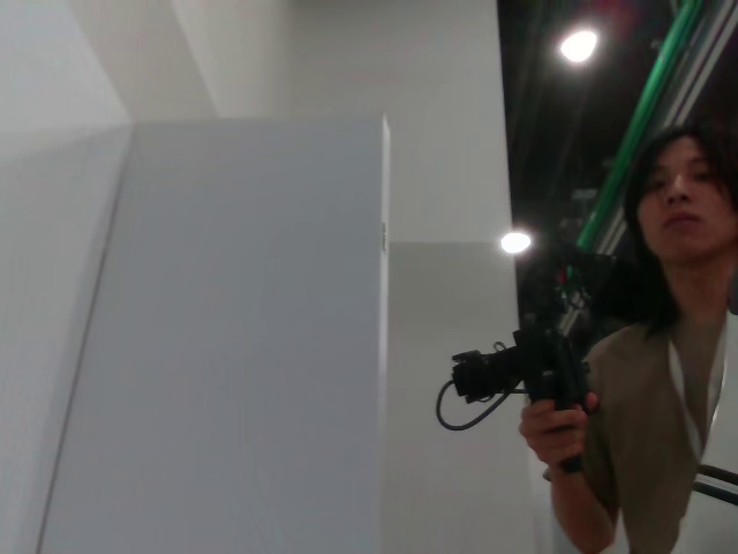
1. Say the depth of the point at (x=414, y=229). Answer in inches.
That's 79.3 inches.
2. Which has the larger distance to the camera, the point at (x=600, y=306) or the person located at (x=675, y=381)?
The point at (x=600, y=306) is further.
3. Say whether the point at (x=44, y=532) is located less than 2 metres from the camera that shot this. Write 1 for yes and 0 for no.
1
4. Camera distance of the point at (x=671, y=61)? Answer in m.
I'd estimate 2.980 metres.
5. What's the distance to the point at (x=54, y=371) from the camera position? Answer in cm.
About 81.9 centimetres from the camera.
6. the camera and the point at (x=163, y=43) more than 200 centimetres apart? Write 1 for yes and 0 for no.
0
